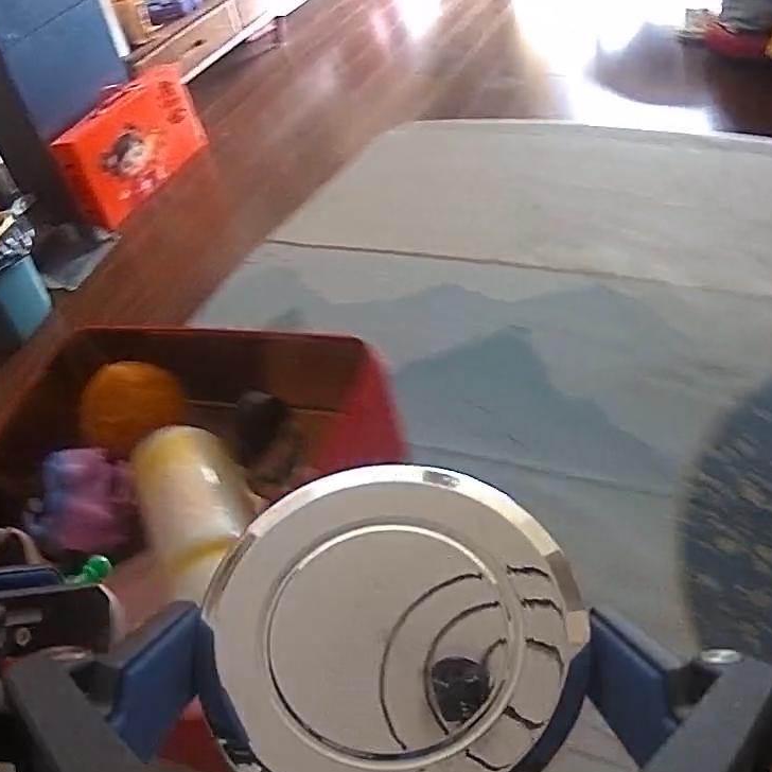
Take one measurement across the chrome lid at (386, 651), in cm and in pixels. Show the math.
True span ≈ 6.0 cm
Edges: (221, 683), (587, 613)
Apparent span = √((587 - 221)² + (683 - 613)²) = 373 px
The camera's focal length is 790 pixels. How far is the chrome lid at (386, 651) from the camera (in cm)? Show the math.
Depth = focal length · true span / apparent span = 790 · 6.0 / 373 = 12.7 cm
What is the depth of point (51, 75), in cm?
187.5
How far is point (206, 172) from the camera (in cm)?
226.4
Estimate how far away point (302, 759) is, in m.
0.117
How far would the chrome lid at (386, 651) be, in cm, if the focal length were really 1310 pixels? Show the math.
Depth = focal length · true span / apparent span = 1310 · 6.0 / 373 = 21.1 cm
